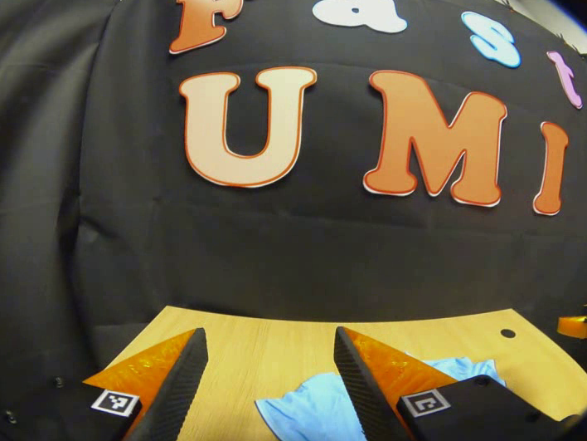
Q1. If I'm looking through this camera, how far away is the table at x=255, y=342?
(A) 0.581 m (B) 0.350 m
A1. A

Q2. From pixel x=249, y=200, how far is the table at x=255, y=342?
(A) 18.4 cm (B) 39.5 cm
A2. B

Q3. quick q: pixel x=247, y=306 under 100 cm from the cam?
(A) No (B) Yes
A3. B

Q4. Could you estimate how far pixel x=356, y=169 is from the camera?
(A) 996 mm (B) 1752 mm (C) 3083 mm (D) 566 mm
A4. D

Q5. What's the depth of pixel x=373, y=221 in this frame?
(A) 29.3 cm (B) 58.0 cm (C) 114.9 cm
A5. B

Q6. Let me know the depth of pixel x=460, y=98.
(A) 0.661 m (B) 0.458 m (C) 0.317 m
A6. B

